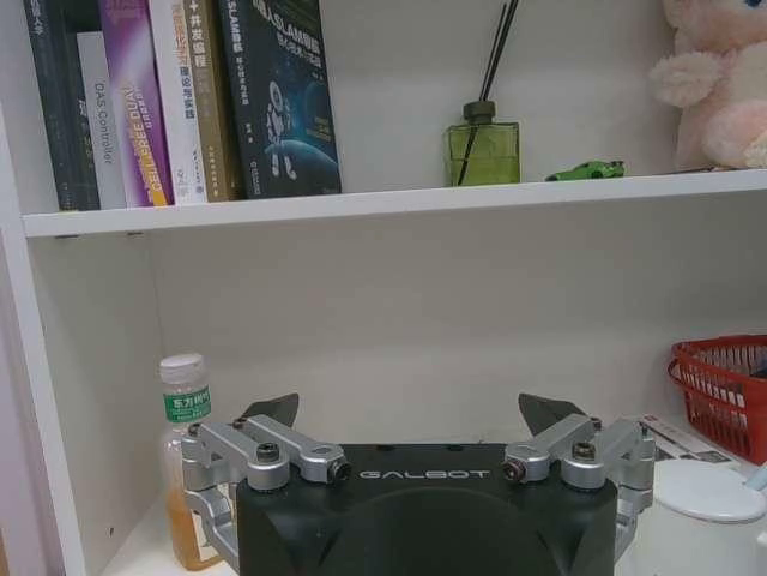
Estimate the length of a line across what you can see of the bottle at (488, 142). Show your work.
Physical size: about 9.2 cm
Edges: (446, 144), (518, 141)
Apparent size = sqrt((518 - 446)^2 + (144 - 141)^2) = 72 px
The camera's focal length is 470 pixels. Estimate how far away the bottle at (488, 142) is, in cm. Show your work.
Distance from the camera = focal length * physical size / apparent size = 470 * 9.2 / 72 = 60.1 cm
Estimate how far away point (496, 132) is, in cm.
59.6
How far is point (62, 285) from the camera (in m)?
0.430
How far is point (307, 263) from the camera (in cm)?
64.5
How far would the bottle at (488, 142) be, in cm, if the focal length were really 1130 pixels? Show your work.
Distance from the camera = focal length * physical size / apparent size = 1130 * 9.2 / 72 = 144.4 cm
